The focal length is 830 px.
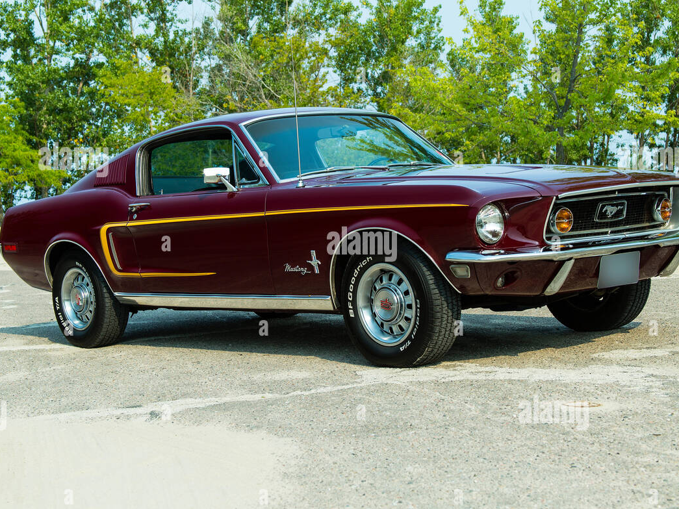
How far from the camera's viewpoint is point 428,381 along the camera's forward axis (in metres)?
4.84

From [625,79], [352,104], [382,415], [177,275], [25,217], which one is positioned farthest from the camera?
[352,104]

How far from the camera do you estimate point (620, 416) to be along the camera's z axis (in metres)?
3.89

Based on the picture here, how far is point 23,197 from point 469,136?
38.5 m

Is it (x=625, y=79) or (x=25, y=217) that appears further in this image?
(x=625, y=79)

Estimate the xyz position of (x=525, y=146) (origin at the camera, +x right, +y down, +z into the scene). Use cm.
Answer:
(453, -263, 2017)

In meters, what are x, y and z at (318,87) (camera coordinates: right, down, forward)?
(-0.80, -6.49, 32.54)

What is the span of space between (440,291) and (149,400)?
1.82 m

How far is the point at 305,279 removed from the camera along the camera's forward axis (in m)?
5.57

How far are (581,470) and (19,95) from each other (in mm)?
52201

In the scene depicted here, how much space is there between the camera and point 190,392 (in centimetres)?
505

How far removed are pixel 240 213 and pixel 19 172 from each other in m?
38.0

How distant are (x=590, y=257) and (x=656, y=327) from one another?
1821 millimetres

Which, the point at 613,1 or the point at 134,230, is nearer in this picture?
the point at 134,230

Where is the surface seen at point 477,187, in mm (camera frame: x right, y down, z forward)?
(797, -385, 4811)

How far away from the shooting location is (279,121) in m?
6.20

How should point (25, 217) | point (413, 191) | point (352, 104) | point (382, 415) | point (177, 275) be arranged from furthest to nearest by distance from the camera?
point (352, 104) → point (25, 217) → point (177, 275) → point (413, 191) → point (382, 415)

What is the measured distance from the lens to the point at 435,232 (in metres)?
4.86

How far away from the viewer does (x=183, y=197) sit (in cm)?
637

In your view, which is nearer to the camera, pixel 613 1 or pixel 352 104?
pixel 613 1

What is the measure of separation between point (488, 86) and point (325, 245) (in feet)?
50.7

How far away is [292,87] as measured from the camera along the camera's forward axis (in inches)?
1488

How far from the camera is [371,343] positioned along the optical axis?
529 cm
